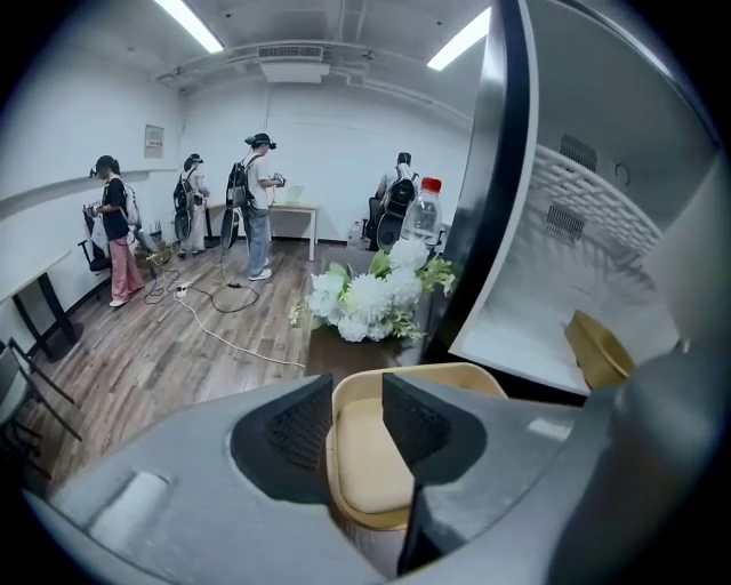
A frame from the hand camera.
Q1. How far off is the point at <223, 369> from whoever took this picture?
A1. I'd say 32.8in.

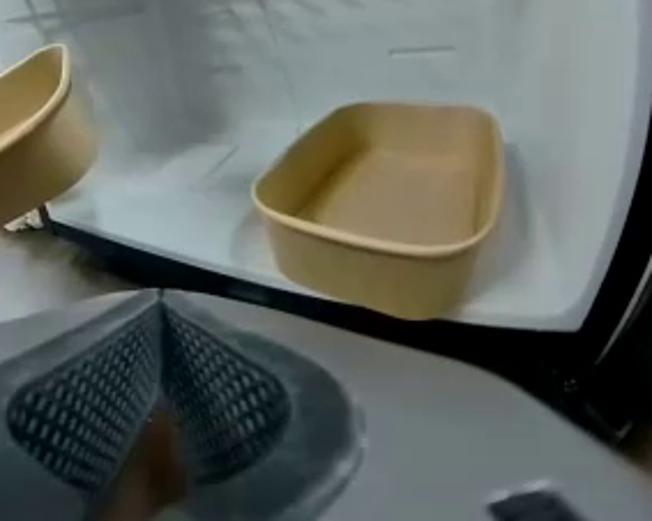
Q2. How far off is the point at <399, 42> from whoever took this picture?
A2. I'd say 11.5in.

